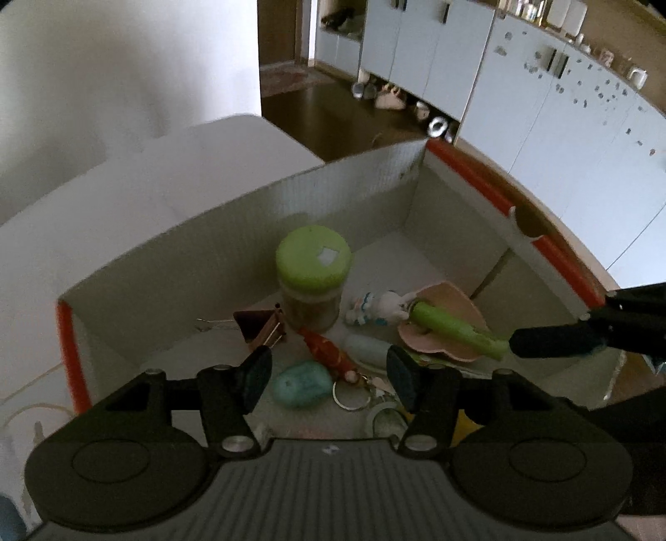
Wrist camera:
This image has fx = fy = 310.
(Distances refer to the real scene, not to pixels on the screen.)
> Pixel 476,302 is how far from pixel 408,47?
About 2194 millimetres, straight-line.
> please estimate depth for pixel 476,302
Close to 246 millimetres.
> Based on this photo, what's the distance between pixel 515,360 and pixel 402,120?
Close to 2205 millimetres.
